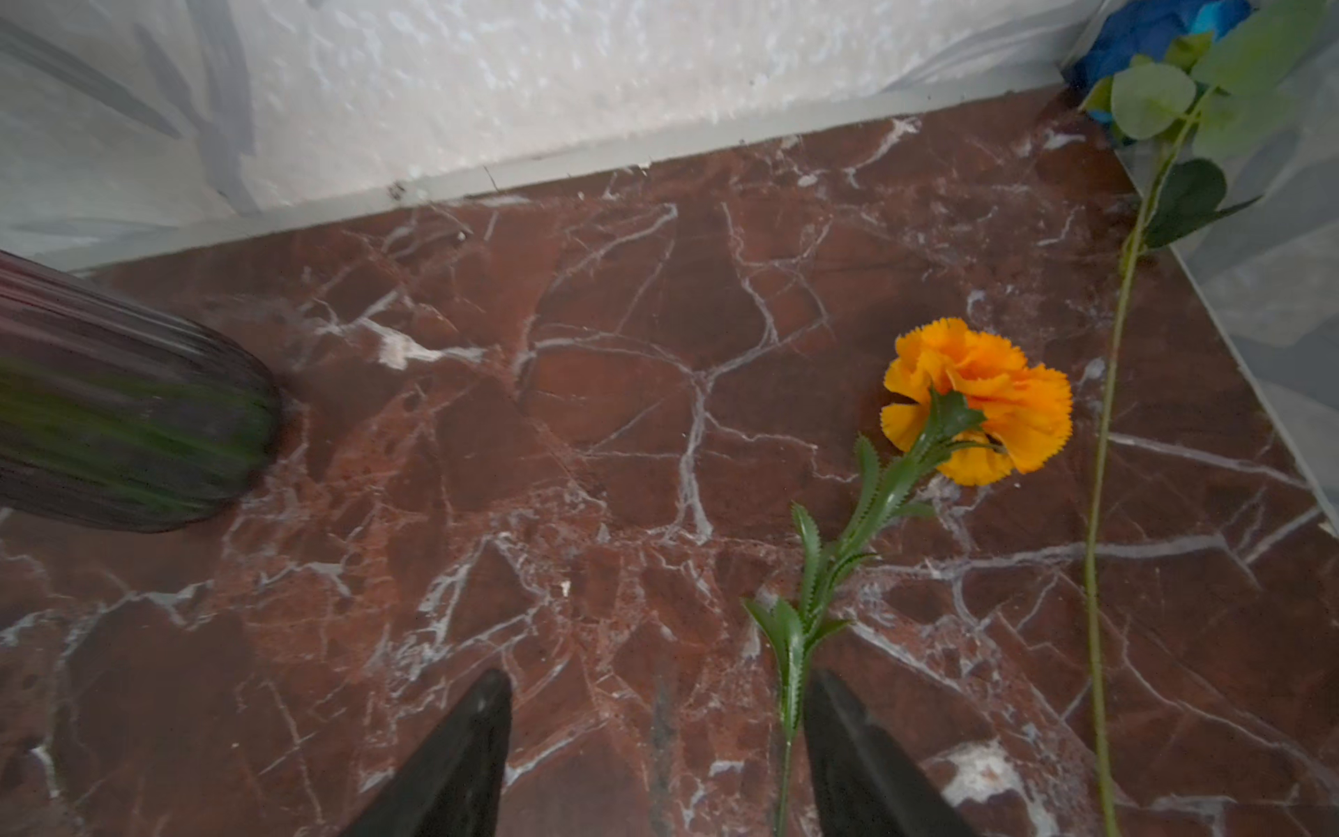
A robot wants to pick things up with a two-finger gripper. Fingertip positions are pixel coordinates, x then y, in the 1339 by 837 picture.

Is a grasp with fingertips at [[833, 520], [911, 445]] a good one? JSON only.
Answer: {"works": false, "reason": "too_narrow"}

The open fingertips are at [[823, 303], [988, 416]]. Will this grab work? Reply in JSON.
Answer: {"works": false, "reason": "finger_hits_object"}

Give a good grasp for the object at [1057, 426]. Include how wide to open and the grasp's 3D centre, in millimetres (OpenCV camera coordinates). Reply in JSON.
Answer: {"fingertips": [[893, 326], [1053, 475]], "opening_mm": 88, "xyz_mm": [143, -11, 213]}

